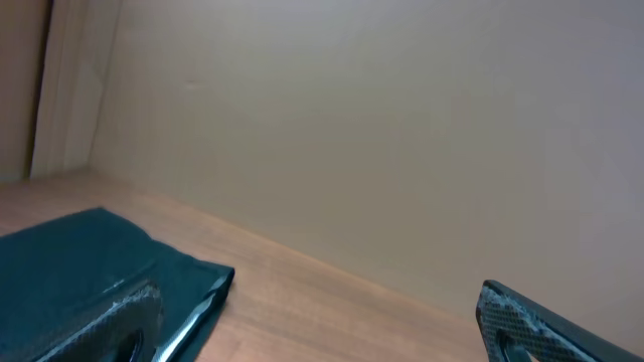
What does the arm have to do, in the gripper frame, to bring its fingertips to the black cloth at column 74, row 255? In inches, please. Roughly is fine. left by 12 inches; down by 7 inches; forward by 9 inches
